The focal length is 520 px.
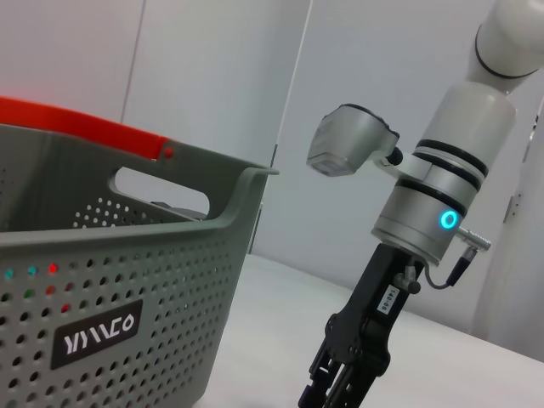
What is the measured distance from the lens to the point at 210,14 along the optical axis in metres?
0.668

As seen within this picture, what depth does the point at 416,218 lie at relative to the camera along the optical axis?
35.6 cm

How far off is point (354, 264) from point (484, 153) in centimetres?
54.9

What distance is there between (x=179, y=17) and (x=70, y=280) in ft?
1.525

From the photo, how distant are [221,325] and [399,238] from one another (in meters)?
0.148

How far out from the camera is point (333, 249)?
2.964ft

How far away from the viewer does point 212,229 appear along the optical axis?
0.313m

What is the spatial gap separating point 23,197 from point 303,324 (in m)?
0.357

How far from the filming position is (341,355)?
0.368 meters

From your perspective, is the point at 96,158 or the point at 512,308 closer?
the point at 96,158

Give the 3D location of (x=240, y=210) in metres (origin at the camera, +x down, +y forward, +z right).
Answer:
(0.002, 0.344, -0.018)

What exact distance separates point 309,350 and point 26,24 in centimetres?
42.9

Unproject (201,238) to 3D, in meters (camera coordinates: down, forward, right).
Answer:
(0.019, 0.321, -0.041)

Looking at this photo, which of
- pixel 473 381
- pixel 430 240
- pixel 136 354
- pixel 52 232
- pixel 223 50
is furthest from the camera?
pixel 223 50

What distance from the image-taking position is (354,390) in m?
0.356

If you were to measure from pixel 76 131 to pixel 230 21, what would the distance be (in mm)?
310

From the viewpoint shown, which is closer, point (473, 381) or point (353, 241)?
point (473, 381)

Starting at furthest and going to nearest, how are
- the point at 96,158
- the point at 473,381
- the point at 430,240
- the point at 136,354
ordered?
the point at 473,381 → the point at 96,158 → the point at 430,240 → the point at 136,354

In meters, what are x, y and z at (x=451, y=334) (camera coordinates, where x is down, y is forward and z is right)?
(0.188, 0.773, 0.274)

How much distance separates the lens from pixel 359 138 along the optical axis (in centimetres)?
33.4

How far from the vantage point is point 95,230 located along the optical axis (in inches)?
9.20

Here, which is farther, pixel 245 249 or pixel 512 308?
pixel 512 308

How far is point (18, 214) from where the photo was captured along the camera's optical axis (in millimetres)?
484
